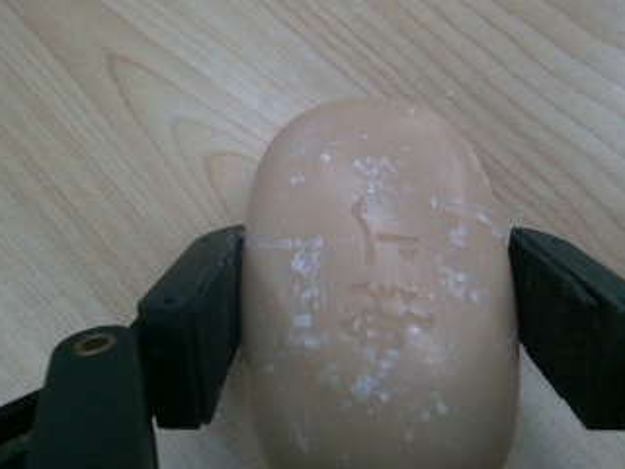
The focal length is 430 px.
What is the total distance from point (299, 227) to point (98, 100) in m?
0.09

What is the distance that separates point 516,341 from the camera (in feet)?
0.25

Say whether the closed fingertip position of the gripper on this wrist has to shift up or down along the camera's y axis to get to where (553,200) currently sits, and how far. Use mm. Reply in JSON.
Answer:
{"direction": "up", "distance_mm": 18}

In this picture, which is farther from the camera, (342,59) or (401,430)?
(342,59)

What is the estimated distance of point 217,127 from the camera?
0.398 feet

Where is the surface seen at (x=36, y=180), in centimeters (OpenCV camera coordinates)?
(-7.5, -1.5, 11.9)

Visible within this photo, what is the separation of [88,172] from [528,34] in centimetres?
13.6

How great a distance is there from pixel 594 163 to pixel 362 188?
8.0cm

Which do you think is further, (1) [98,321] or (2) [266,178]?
(1) [98,321]

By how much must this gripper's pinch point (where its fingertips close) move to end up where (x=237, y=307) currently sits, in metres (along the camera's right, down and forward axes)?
(-0.031, 0.006, -0.028)

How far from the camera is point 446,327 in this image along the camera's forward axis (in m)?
0.07

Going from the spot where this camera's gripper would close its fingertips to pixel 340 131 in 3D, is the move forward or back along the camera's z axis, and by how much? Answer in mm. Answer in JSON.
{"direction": "back", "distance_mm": 31}

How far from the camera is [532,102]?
4.69 inches

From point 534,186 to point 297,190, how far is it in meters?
0.07

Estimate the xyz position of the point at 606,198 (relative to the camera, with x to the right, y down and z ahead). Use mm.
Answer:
(80, -10, 110)

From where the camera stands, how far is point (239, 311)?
84 millimetres

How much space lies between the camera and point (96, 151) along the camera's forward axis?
0.12 meters

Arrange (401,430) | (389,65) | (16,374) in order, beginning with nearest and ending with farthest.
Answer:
1. (401,430)
2. (16,374)
3. (389,65)

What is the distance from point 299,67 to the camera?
12.6 centimetres

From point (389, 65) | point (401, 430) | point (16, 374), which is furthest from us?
point (389, 65)

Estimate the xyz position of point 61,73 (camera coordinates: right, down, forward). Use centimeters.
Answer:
(-7.4, -4.7, 12.9)

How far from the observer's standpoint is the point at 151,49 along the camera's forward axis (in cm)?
13.0

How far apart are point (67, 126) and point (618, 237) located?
0.506ft

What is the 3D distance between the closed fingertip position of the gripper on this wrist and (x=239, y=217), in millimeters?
38

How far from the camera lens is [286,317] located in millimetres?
72

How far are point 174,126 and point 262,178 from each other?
51 mm

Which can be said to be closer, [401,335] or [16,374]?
[401,335]
